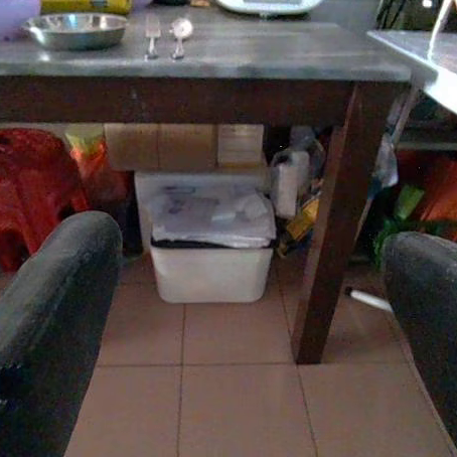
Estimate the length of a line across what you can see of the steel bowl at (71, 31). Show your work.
Actual span ≈ 13.2 cm
Opposite edges: (27, 31), (124, 31)
Span in pixels = 124 - 27 = 97 px
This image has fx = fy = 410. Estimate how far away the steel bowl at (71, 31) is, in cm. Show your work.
Depth = focal length · actual span / span in pixels = 410 · 13.2 / 97 = 55.8 cm
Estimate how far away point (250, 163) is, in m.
1.193
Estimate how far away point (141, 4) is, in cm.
94.7
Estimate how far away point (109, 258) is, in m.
0.090
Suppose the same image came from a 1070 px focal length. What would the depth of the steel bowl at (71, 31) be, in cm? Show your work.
Depth = focal length · actual span / span in pixels = 1070 · 13.2 / 97 = 145.6 cm
